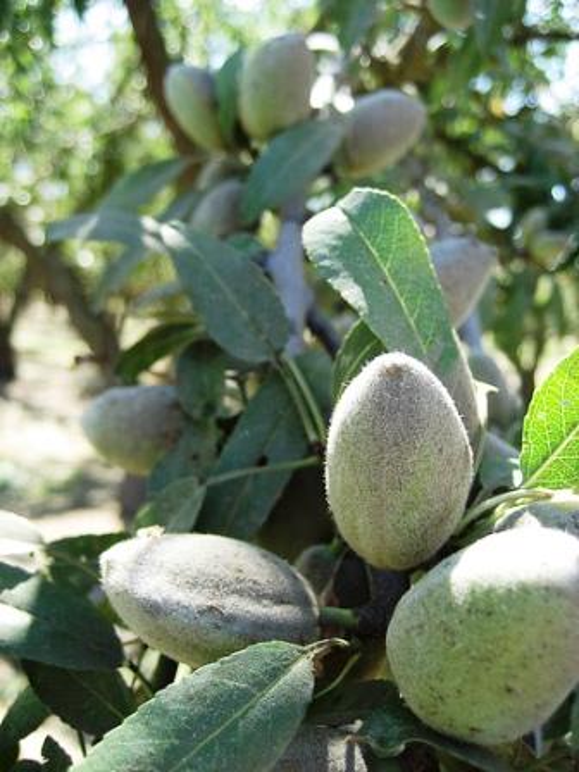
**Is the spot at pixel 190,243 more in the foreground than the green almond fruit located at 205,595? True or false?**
False.

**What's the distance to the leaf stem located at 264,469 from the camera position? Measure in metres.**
0.316 metres, roughly.

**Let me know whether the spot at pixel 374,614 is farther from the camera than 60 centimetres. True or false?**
False.

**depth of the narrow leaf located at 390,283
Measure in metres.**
Roughly 0.280 metres from the viewpoint.

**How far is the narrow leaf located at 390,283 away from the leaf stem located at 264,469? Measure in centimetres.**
The distance is about 5.5 centimetres.

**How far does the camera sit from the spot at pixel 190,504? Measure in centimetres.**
31.0 centimetres or so.

